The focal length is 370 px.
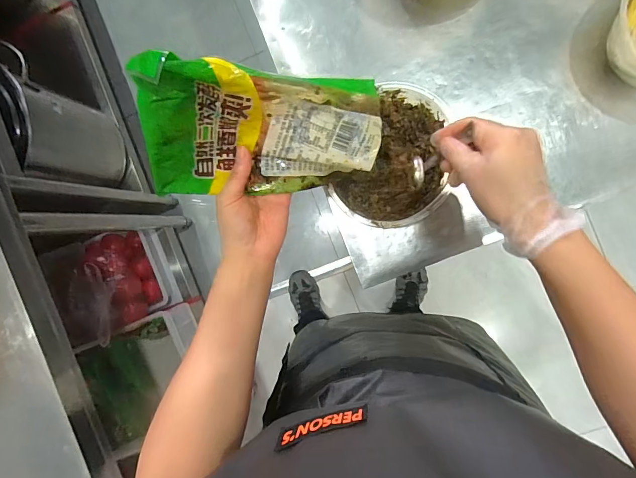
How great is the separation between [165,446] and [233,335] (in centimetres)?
9.9

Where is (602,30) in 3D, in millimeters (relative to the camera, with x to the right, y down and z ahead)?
(350, -256, 449)

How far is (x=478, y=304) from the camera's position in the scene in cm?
124.2

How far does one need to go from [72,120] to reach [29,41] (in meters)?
0.543

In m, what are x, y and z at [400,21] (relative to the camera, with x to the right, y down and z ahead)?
(0.108, -0.285, 0.480)

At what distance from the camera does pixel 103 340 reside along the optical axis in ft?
3.392

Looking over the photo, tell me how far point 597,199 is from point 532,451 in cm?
38.1

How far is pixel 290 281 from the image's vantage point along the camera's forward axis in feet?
4.265

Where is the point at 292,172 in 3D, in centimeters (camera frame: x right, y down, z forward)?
(-2.6, -6.8, 37.3)

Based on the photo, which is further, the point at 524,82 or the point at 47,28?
the point at 47,28

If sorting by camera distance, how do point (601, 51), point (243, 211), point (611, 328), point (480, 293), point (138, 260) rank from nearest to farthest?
point (611, 328)
point (243, 211)
point (601, 51)
point (138, 260)
point (480, 293)

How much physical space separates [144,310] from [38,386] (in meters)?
0.532

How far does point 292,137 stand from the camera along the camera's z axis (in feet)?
1.071

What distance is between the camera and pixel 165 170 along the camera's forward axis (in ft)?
1.097

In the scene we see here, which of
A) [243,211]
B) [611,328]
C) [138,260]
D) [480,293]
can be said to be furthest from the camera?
[480,293]

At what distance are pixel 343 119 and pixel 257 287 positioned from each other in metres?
0.175

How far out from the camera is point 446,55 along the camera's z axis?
0.475 m

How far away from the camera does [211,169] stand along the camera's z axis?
1.157ft

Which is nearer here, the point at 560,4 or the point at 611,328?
the point at 611,328

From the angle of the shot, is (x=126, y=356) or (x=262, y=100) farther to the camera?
(x=126, y=356)

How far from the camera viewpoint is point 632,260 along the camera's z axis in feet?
4.004

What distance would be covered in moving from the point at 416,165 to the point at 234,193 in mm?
199

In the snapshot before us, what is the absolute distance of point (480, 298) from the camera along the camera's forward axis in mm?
1237
